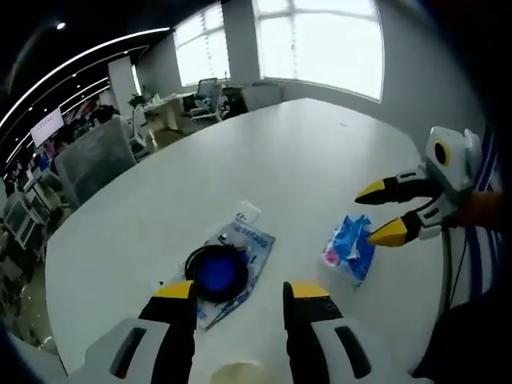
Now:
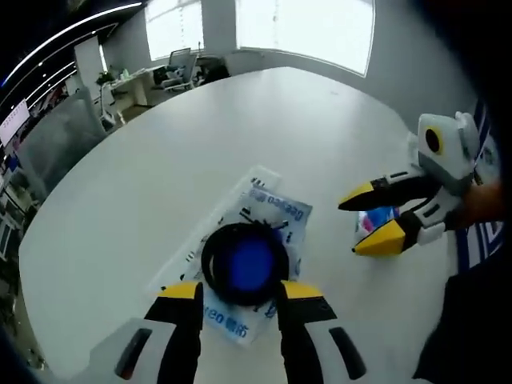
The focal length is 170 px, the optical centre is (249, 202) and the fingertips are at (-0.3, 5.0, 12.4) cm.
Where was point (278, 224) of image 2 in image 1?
[242, 248]
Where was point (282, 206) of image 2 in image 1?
[251, 235]
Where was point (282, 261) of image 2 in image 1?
[241, 274]
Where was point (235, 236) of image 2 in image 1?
[210, 254]
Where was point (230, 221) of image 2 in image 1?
[211, 243]
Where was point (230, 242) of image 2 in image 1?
[207, 255]
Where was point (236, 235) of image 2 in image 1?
[212, 252]
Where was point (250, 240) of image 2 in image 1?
[221, 256]
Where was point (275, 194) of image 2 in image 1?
[250, 226]
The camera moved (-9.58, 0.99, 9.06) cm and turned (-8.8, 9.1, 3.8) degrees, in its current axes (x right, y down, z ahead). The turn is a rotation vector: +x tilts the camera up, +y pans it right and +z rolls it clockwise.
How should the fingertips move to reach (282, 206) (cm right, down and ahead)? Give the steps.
Same point in image 1: (251, 235)
Lens distortion: small
Without the rotation = (251, 235) rotated by (8.8, -9.1, -3.8) degrees = (225, 209)
Shift in x = 225 − 282 = -57 px
Pixels from centre = 225 − 249 = -24 px
Depth = (focal length × move right − pixels from centre × move ahead) ÷ shift = (170 × (-9.58) − (-24) × 9.06) ÷ (-57) = (-1628.6 − (-217.44)) ÷ (-57) = -1411.16 ÷ (-57) = 24.8 cm
Right of the camera = (x − centre x) × depth ÷ focal length = (282 − 249) × 24.8 ÷ 170 = 4.8 cm
Down from the camera = (y − centre y) × depth ÷ focal length = (206 − 202) × 24.8 ÷ 170 = 0.6 cm
From the fingertips = (right, down, depth) − fingertips = (4.8, 0.6, 24.8) − (-0.3, 5.0, 12.4) = (5.1, -4.4, 12.4) cm
Between the fingers? no
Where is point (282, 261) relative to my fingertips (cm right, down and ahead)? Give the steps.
Same point in image 1: (241, 274)
Lens distortion: small
Without the rotation = (241, 274) rotated by (8.8, -9.1, -3.8) degrees = (218, 247)
Shift in x = 218 − 282 = -64 px
Pixels from centre = 218 − 249 = -31 px
Depth = (focal length × move right − pixels from centre × move ahead) ÷ shift = (170 × (-9.58) − (-31) × 9.06) ÷ (-64) = (-1628.6 − (-280.86)) ÷ (-64) = -1347.74 ÷ (-64) = 21.1 cm
Right of the camera ≈ 4.2 cm
Down from the camera ≈ 7.7 cm
From the fingertips = (right, down, depth) − fingertips = (4.2, 7.7, 21.1) − (-0.3, 5.0, 12.4) = (4.5, 2.7, 8.7) cm
Between the fingers? no
